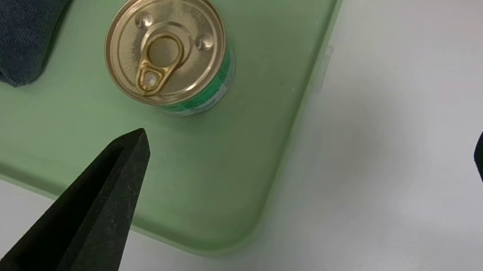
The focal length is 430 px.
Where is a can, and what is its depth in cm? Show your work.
Position in the image: (169, 54)
Opposite edges: (110, 26), (233, 70)
Apparent size = √((233 - 110)² + (70 - 26)²) = 131 px
Actual size ≈ 6.9 cm
Distance from the camera = focal length · actual size / apparent size = 430 · 6.9 / 131 = 22.6 cm
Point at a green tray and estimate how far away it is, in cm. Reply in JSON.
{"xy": [29, 132], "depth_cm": 26.5}
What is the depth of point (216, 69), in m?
0.220
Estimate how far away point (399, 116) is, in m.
0.245
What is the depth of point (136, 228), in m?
0.249
